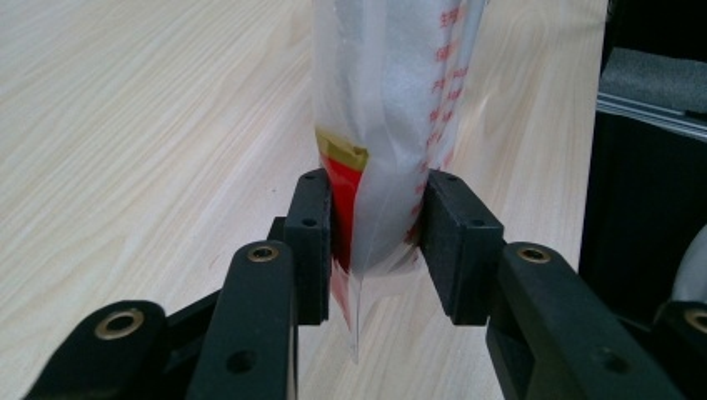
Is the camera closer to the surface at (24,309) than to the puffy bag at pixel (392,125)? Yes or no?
No
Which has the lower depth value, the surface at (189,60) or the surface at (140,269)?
The surface at (140,269)
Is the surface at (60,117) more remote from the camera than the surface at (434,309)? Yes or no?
Yes
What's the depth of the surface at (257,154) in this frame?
241 millimetres
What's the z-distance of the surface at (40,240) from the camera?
208 millimetres
